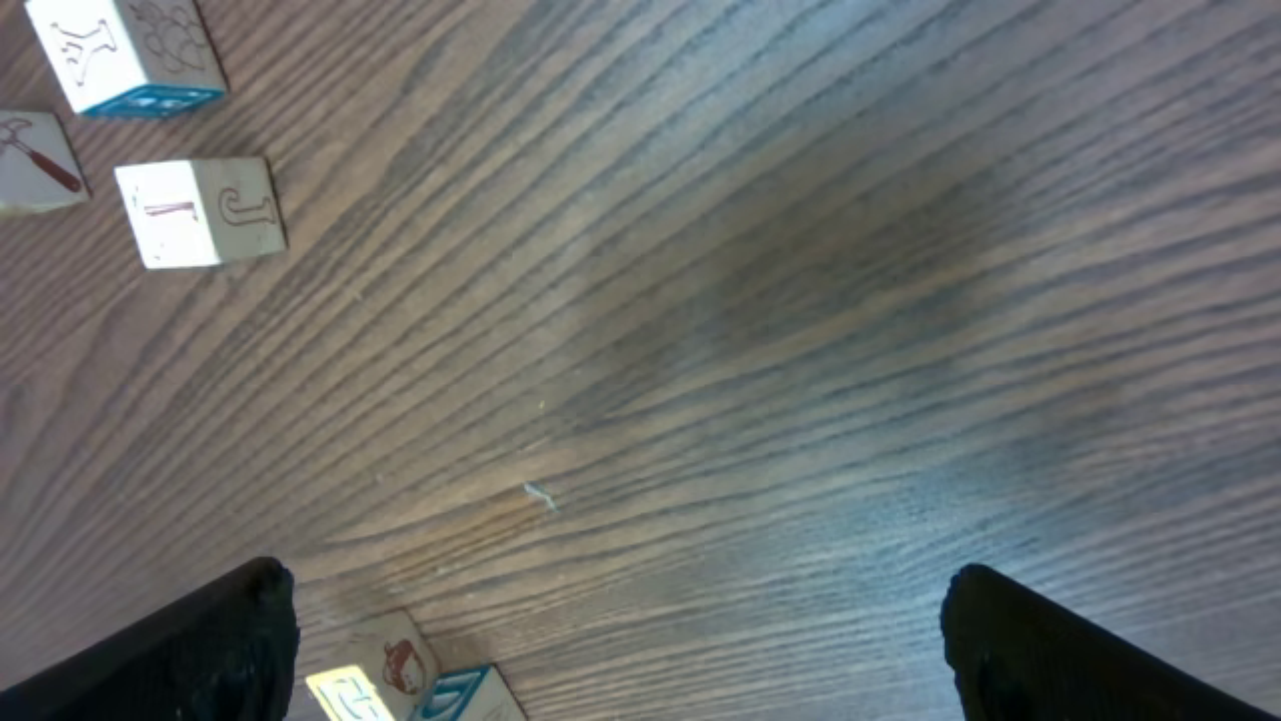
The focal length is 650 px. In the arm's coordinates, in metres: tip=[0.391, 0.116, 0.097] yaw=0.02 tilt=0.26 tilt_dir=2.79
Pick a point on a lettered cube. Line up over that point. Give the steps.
Lettered cube: pixel (127, 47)
Where the gripper would land: (723, 364)
Error right in the picture ≈ -0.166 m
Error up in the picture ≈ 0.086 m
Picture right, in the arm's axes = (cos(yaw), sin(yaw)) = (cos(0.02), sin(0.02)) = (1.000, 0.020)
Picture up, in the arm's axes = (-sin(yaw), cos(yaw)) = (-0.020, 1.000)
Move = error right × picture right + error up × picture up = -0.166 × (1.000, 0.020) + 0.086 × (-0.020, 1.000) = (-0.168, 0.083) m
Target = tip + move = (0.391, 0.116) + (-0.168, 0.083) = (0.223, 0.199) m
Length of the move = √((-0.168)² + 0.083²) = 0.187 m
Lined up before the move (within 0.02 m)? 0.187 ≥ 0.02, so no
